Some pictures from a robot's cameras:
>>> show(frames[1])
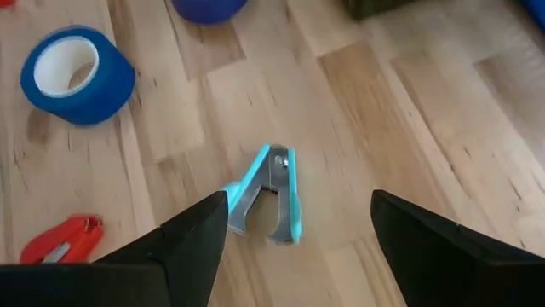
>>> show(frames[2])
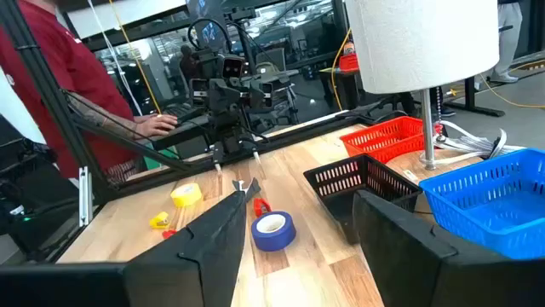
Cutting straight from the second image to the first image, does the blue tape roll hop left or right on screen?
left

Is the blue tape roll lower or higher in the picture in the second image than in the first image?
lower

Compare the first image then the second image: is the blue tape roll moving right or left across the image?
right

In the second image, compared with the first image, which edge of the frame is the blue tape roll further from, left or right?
left

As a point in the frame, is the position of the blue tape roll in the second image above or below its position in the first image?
below

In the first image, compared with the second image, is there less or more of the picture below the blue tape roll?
more

